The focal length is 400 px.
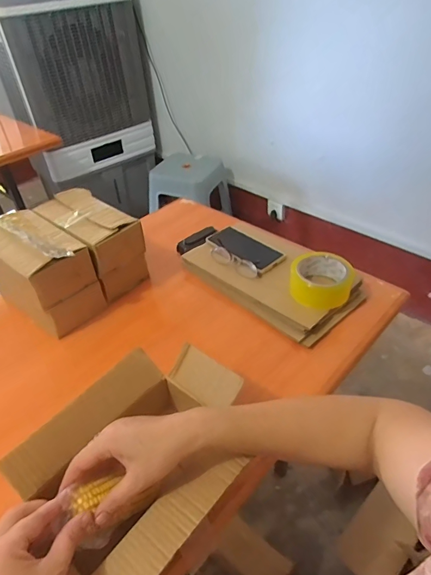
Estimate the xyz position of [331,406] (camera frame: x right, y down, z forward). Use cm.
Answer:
(12.1, 12.4, 41.8)

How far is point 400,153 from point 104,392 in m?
1.312

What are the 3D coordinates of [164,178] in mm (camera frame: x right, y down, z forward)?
(-252, -535, 1956)

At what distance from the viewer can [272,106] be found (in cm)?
180.4

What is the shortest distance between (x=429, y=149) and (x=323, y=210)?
69.3 centimetres

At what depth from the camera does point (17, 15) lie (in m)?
1.599

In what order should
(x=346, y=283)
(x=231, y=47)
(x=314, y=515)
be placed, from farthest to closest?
(x=231, y=47) → (x=314, y=515) → (x=346, y=283)

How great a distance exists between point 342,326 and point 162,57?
1877mm

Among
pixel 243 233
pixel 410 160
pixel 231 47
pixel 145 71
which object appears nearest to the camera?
pixel 243 233

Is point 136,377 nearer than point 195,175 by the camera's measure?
Yes

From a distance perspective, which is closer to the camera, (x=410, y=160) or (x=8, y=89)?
(x=410, y=160)

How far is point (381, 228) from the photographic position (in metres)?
1.712

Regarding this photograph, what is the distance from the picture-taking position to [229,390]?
504 mm

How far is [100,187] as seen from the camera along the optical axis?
219.6cm

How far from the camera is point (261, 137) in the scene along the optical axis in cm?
193.4

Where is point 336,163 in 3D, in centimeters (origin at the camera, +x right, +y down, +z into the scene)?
(51.3, -52.5, 169.0)

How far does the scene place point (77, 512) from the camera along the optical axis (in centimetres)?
39.5

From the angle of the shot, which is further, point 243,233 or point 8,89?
point 8,89

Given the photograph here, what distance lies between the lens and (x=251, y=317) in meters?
0.757

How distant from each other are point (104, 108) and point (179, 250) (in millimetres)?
1499

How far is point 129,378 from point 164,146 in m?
2.106

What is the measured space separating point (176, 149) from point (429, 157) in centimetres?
146.0

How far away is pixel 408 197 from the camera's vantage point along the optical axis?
1479 mm
